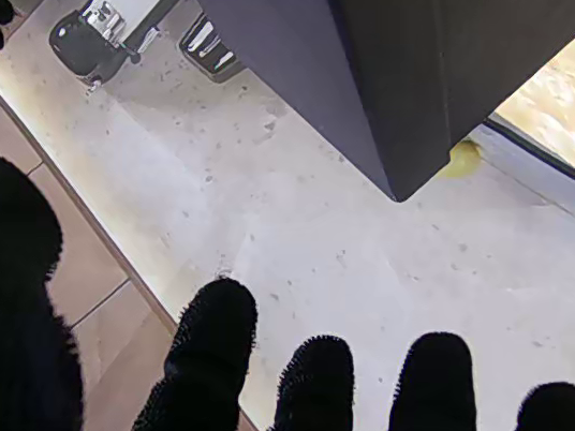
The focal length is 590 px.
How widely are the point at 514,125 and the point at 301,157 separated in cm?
19.2

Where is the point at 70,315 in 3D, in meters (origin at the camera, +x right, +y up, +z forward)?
(-0.208, -0.096, 0.540)

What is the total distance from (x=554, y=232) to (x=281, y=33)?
356 millimetres

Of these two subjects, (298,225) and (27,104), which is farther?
(27,104)

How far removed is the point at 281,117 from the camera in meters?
0.627

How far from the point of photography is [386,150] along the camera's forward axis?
0.236 m

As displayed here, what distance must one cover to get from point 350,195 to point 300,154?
72mm

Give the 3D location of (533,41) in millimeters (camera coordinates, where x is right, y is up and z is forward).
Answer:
(101, 71, 259)

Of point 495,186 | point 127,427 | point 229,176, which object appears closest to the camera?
point 127,427

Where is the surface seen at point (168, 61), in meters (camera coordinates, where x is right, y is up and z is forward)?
(-0.143, 0.183, 0.709)

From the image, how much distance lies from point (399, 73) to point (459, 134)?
0.264 ft

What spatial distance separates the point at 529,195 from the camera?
0.511 meters

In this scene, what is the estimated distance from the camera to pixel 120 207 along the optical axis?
0.602m

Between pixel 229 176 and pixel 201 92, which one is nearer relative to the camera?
pixel 229 176

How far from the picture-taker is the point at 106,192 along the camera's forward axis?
61.8 cm

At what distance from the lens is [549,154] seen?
0.506m

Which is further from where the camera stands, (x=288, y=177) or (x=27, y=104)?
(x=27, y=104)

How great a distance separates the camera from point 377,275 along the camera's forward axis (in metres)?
0.499

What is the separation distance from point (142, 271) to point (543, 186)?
0.360 m

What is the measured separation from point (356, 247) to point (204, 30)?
1.179 feet

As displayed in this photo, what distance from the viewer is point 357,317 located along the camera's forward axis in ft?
1.581

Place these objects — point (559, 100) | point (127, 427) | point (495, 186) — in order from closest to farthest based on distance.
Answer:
point (559, 100) < point (127, 427) < point (495, 186)

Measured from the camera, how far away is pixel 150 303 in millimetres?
527
